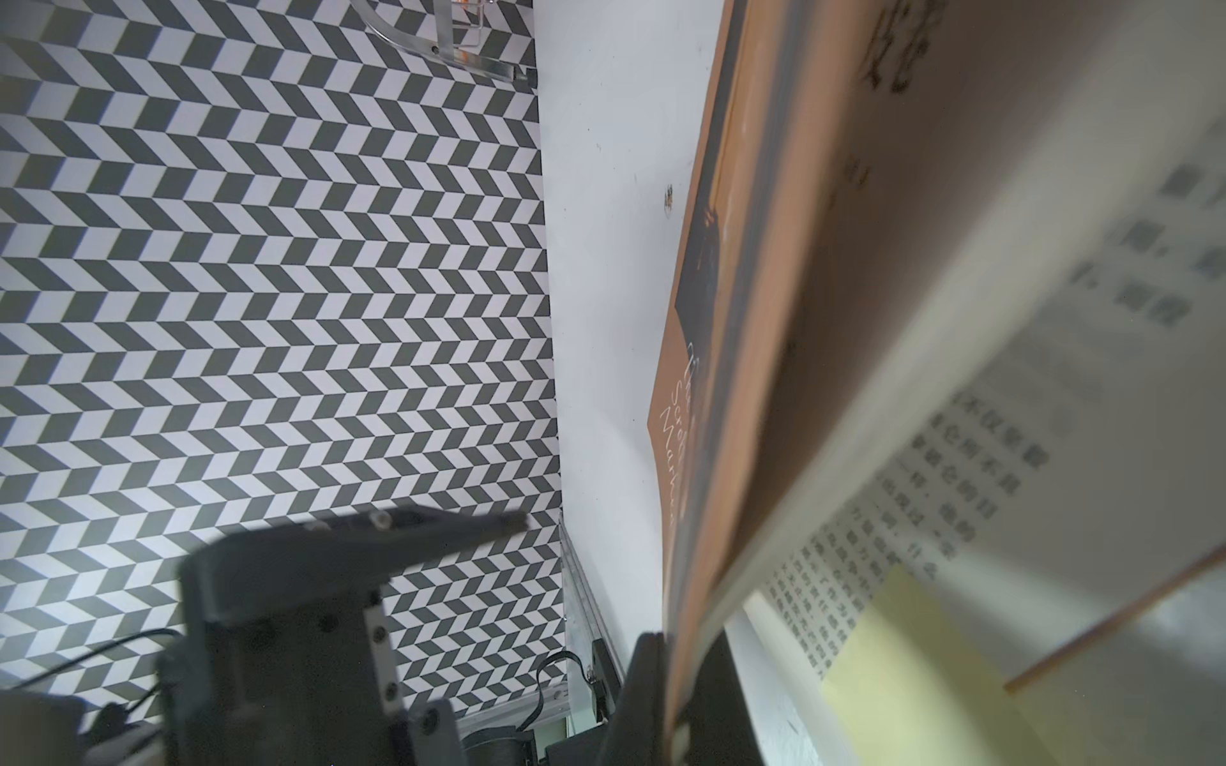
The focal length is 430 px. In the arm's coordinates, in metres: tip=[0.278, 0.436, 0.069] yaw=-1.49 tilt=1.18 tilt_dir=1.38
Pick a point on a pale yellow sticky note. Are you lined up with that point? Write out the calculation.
Pale yellow sticky note: at (908, 657)
Going straight down, the gripper lands at: (837, 575)
Gap right in the image ~ 0.023 m
Gap up in the image ~ -0.007 m
Image right, in the arm's axes = (cos(yaw), sin(yaw)) = (cos(-1.49), sin(-1.49)) = (0.081, -0.997)
Image up, in the arm's axes = (-sin(yaw), cos(yaw)) = (0.997, 0.081)
Move = gap right * image right + gap up * image up = 0.023 * (0.081, -0.997) + (-0.007) * (0.997, 0.081) = (-0.005, -0.023) m
Target = tip + move = (0.278, 0.436) + (-0.005, -0.023) = (0.273, 0.413) m
Length of the move = sqrt((-0.005)**2 + (-0.023)**2) = 0.024 m
Lined up (within 0.02 m)? 0.024 >= 0.02, so no
